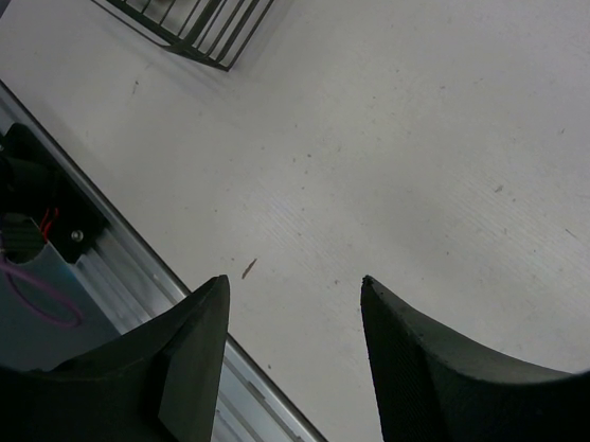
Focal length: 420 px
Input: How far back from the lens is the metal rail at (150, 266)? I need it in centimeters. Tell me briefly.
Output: The metal rail at (150, 266) has a depth from the camera of 45.3 cm.
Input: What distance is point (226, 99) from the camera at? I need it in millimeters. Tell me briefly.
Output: The distance between the lens and point (226, 99) is 437 mm.
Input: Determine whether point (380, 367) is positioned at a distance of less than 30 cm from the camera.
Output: yes
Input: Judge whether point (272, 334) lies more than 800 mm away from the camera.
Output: no
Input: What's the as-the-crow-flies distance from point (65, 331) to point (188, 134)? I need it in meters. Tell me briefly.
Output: The segment joining point (65, 331) and point (188, 134) has a length of 0.278 m.
